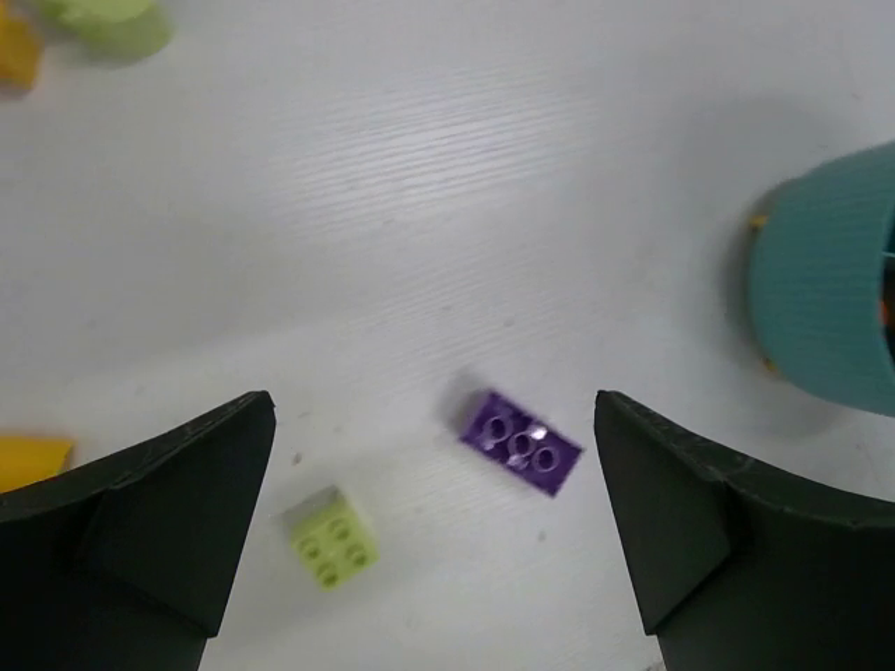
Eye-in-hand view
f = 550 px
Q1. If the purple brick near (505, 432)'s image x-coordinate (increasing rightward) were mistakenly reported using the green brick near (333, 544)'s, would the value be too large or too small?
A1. too small

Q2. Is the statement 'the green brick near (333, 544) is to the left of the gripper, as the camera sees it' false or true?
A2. true

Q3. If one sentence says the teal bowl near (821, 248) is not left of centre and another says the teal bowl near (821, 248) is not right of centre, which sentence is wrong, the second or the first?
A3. the second

